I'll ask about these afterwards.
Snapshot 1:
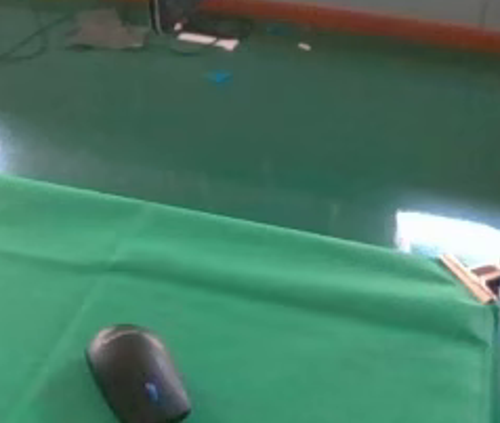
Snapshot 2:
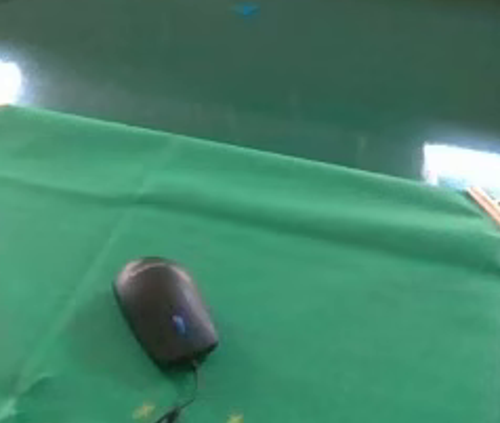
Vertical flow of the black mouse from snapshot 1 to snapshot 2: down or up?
Up

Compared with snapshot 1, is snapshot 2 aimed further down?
Yes

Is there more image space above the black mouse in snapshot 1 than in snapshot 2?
Yes

